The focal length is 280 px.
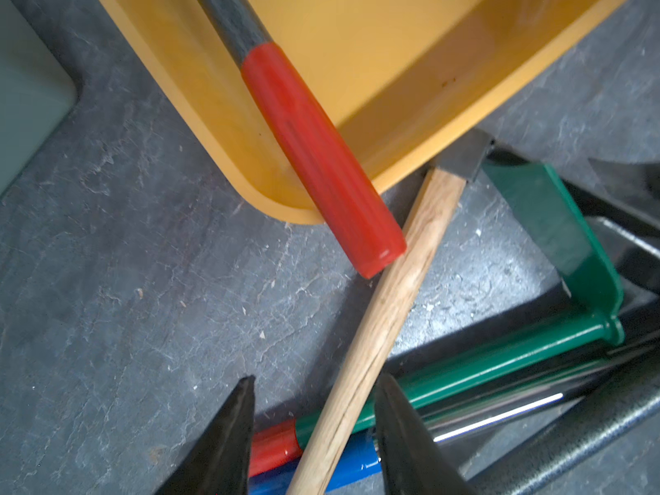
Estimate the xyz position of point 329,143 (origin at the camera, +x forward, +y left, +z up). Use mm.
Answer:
(124, 1, 44)

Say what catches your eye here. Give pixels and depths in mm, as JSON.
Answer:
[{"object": "desk", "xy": [84, 300], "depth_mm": 231}, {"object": "hammer", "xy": [381, 308], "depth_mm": 189}]

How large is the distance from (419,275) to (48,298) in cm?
31.5

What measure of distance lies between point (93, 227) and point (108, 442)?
186 mm

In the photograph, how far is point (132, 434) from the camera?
9.60 inches

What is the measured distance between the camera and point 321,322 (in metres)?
0.227

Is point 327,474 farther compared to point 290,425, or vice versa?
point 290,425

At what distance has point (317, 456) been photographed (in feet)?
0.648

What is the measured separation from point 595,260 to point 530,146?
0.284 ft

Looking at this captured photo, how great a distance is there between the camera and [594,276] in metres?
0.178

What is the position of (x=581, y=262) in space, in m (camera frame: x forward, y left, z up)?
(0.179, -0.152, -0.008)

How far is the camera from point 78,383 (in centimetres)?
24.0

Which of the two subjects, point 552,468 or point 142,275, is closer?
point 552,468

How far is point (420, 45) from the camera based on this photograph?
20.1cm

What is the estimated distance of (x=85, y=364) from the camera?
23.8 centimetres

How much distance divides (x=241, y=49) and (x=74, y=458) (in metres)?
0.360

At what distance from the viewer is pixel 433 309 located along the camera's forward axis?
0.223 m
